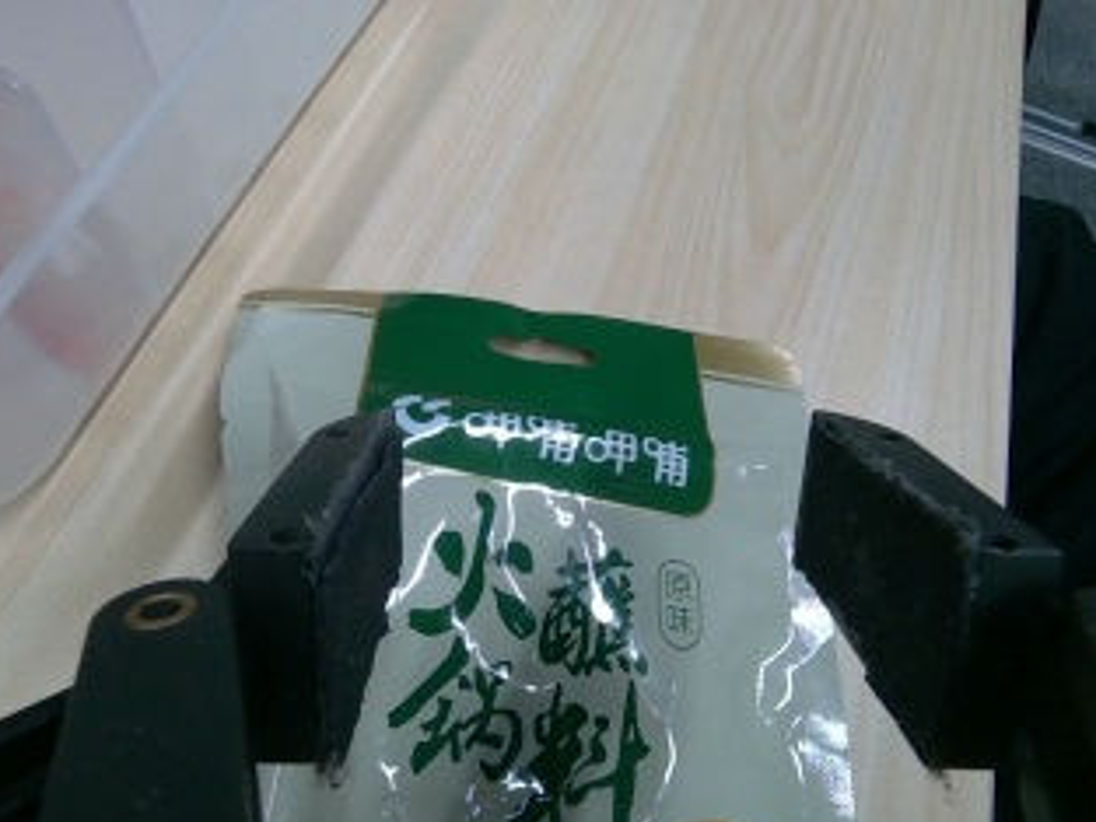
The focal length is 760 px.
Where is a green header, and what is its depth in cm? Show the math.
Position in the image: (590, 428)
Edges: (372, 360), (705, 428)
Size in the image = √((705 − 372)² + (428 − 360)²) = 340 px
Actual size ≈ 7.2 cm
Distance from the camera = focal length × actual size / size in the image = 760 × 7.2 / 340 = 16.1 cm
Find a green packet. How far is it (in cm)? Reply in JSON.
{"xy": [604, 687], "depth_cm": 13.5}
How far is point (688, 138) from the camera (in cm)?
21.3
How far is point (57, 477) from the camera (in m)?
0.15
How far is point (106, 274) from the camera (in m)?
0.14
